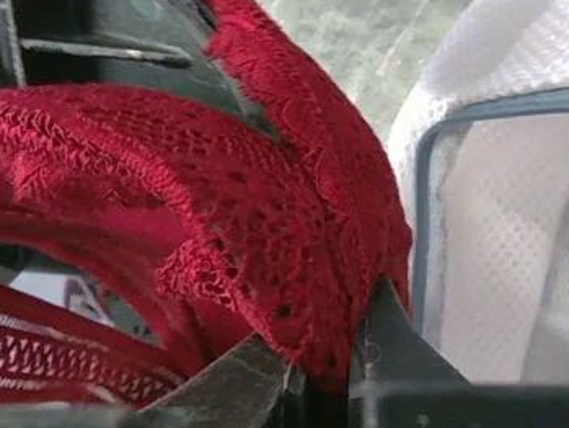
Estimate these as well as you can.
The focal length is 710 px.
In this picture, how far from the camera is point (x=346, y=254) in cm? 11.3 centimeters
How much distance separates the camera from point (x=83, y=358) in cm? 15.0 centimeters
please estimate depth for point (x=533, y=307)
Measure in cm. 23.3 centimeters
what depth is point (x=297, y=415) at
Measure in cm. 8.0 centimeters
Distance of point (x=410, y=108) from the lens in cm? 25.6 centimeters
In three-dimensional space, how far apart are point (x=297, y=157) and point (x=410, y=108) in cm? 14.3 centimeters
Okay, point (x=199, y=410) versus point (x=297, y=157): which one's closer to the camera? point (x=199, y=410)
